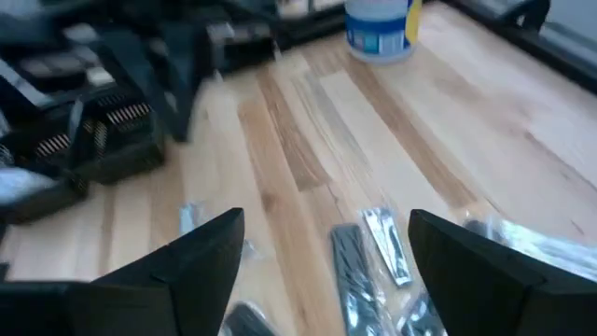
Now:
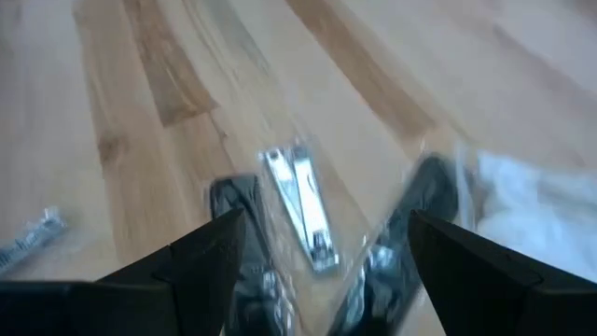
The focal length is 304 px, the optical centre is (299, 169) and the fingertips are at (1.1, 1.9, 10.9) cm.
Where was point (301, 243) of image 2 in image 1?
[388, 267]
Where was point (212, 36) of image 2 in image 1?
[325, 131]
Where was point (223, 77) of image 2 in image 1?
[334, 160]
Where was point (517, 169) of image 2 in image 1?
[529, 233]
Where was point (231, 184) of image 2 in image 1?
[343, 230]
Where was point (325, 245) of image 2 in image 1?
[403, 269]
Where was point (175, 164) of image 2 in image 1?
[308, 215]
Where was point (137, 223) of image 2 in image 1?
[288, 250]
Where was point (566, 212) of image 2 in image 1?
[560, 263]
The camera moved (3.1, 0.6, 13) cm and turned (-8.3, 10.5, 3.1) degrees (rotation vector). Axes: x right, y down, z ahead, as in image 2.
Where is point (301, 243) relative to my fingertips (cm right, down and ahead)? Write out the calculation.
Match in image 1: (388, 267)
Lens distortion: small, but the point shifts too little to triangulate reliably
Depth by eye: about 16.2 cm
Right of the camera = (x - centre x) * depth / focal length = (301 - 299) * 16.2 / 304 = 0.1 cm
Down from the camera = (y - centre y) * depth / focal length = (243 - 169) * 16.2 / 304 = 3.9 cm
From the fingertips = (right, down, depth) - fingertips = (0.1, 3.9, 16.2) - (1.1, 1.9, 10.9) = (-1.0, 2.0, 5.3) cm
Is that point where the fingertips would close? no
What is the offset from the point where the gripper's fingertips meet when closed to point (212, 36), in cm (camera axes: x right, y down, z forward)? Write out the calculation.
Match in image 1: (325, 131)
Lens distortion: small
Corrected for the turn = (325, 131) rotated by (8.3, -10.5, -3.1) degrees = (266, 85)
Disparity in x = 266 - 212 = 54 px
Pixels from centre = 266 - 299 = -33 px
Depth = (focal length * move right - pixels from centre * move ahead) / disparity = (304 * 3.1 - (-33) * 13) / 54 = (942.4 - (-429)) / 54 = 1371.4 / 54 = 25.4 cm
Right of the camera = (x - centre x) * depth / focal length = (212 - 299) * 25.4 / 304 = -7.3 cm
Down from the camera = (y - centre y) * depth / focal length = (36 - 169) * 25.4 / 304 = -11.1 cm
From the fingertips = (right, down, depth) - fingertips = (-7.3, -11.1, 25.4) - (1.1, 1.9, 10.9) = (-8.4, -13.0, 14.5) cm
Is that point where the fingertips would close? no
